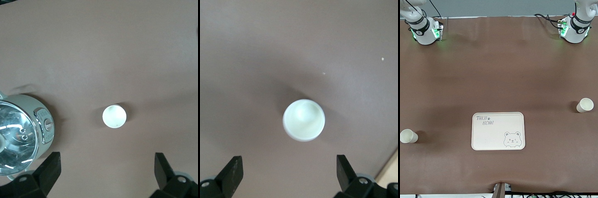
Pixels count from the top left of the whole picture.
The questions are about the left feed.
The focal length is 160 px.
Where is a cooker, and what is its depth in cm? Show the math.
Position in the image: (15, 133)
Endpoints: (19, 94), (19, 171)
Apparent span = 171 − 94 = 77 px
Physical span ≈ 25.4 cm
Distance from the camera = focal length × physical span / apparent span = 160 × 25.4 / 77 = 52.8 cm
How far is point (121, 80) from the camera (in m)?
0.59
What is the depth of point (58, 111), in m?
0.61
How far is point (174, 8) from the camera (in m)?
0.55
